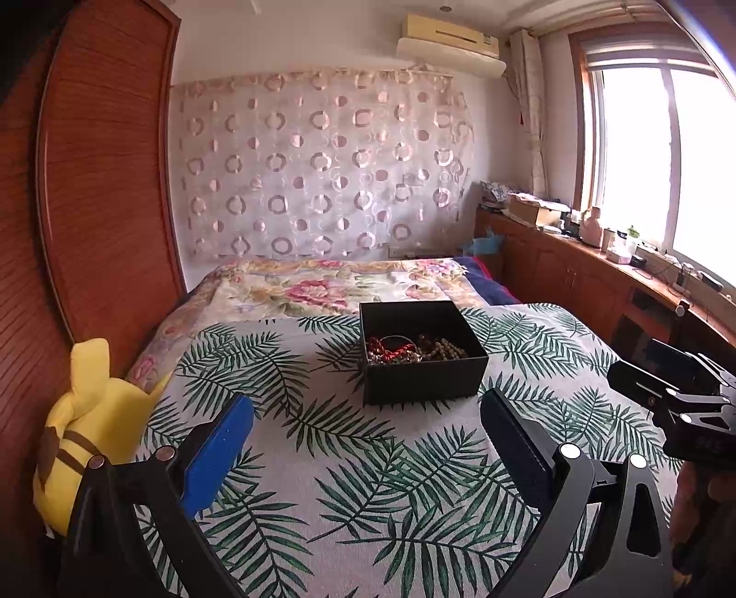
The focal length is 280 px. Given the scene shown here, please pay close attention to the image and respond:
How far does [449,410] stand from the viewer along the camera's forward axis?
280 mm

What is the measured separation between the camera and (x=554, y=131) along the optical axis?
145.3cm

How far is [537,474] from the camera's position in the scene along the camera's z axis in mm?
61

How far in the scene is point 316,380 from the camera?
0.321 m

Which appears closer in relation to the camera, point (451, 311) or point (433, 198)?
point (451, 311)

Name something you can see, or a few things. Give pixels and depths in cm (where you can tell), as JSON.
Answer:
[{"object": "red cord bracelet", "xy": [391, 347]}, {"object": "wooden counter", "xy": [598, 257], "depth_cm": 105.8}, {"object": "wooden wardrobe", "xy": [92, 183]}, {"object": "yellow plush toy", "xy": [87, 428]}, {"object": "floral blanket", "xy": [331, 285], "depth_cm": 126.5}, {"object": "black open box", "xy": [421, 352], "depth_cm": 34.1}]

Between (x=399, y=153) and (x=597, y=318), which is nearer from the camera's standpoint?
(x=597, y=318)

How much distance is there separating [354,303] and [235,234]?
4.593 ft

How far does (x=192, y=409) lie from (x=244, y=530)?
0.161 metres

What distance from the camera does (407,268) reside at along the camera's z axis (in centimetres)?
144.3

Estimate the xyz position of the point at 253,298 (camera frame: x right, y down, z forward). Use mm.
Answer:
(-472, -61, 1110)

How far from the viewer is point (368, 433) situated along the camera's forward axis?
0.841ft

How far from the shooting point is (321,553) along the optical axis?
0.490ft

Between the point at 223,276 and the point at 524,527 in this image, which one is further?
the point at 223,276

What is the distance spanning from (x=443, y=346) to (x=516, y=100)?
2.626 meters

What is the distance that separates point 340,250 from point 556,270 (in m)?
1.549

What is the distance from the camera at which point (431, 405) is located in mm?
288

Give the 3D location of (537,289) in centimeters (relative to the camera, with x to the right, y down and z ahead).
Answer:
(107.4, -15.1, 154.8)
